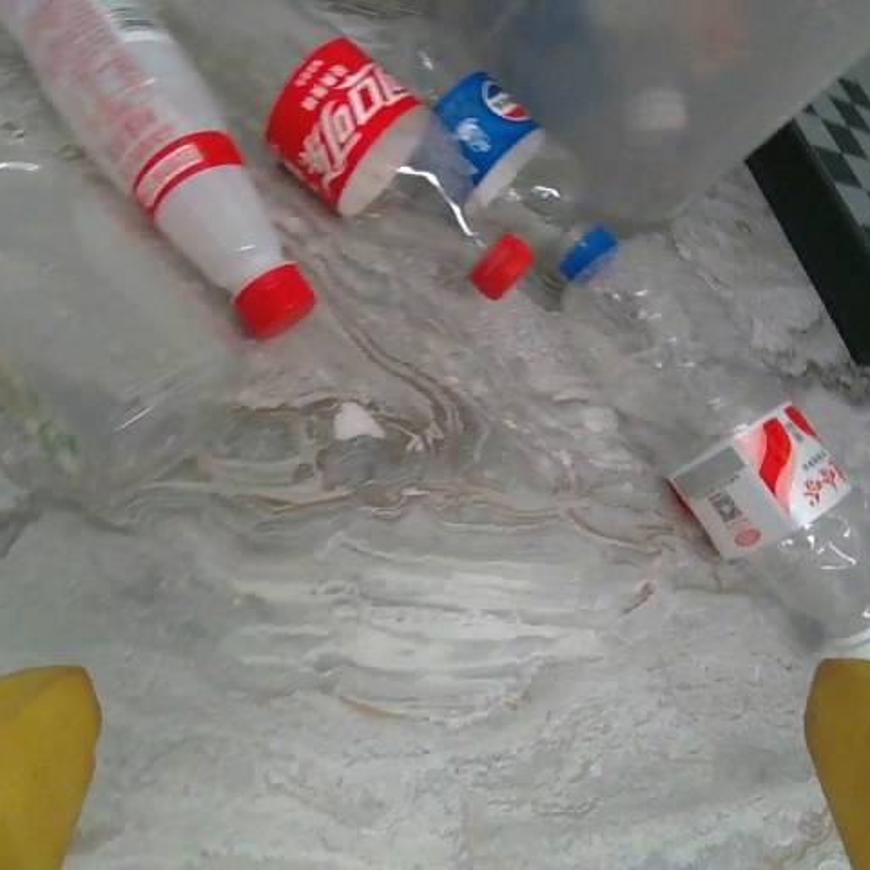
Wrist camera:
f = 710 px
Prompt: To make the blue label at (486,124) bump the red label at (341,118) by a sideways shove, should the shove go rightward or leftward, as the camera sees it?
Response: leftward

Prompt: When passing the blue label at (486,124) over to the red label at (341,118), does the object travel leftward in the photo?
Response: yes

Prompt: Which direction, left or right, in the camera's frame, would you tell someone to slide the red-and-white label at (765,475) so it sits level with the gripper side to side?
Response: left

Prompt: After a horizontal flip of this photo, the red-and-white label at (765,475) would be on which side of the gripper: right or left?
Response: left

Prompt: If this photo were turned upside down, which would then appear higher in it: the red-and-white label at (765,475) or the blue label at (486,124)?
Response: the red-and-white label

